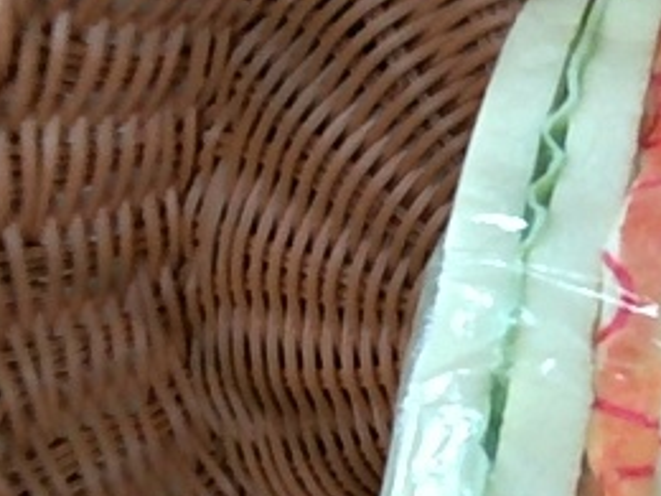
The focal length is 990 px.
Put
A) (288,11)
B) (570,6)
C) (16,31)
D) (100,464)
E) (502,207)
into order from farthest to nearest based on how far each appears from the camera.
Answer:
(100,464) > (288,11) > (16,31) > (570,6) > (502,207)

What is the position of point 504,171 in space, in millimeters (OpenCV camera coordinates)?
(27, -12, 153)

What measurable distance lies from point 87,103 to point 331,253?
0.061 metres

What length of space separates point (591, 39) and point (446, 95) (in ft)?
0.166

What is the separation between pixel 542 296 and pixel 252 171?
4.16 inches

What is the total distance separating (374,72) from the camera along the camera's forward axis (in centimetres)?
21.8

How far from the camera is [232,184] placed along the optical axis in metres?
0.234

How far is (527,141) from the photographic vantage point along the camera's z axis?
0.509 ft

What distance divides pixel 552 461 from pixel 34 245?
133 millimetres

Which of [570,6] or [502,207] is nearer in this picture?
[502,207]

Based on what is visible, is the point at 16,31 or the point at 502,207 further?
the point at 16,31

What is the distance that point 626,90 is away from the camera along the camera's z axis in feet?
0.507

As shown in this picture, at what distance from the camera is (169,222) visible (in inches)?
9.38

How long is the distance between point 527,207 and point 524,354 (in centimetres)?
2.4

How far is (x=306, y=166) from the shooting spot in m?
0.227

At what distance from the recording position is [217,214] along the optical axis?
23.6cm

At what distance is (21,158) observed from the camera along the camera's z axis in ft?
0.696

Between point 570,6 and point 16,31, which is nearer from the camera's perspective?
point 570,6

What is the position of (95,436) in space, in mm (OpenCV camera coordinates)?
(-53, 43, 239)

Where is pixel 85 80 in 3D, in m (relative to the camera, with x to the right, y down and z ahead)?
(-0.048, -0.033, 0.209)

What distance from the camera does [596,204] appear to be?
5.69 inches

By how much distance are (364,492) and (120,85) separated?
0.359 feet

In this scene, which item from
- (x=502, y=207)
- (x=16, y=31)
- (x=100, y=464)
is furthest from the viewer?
(x=100, y=464)
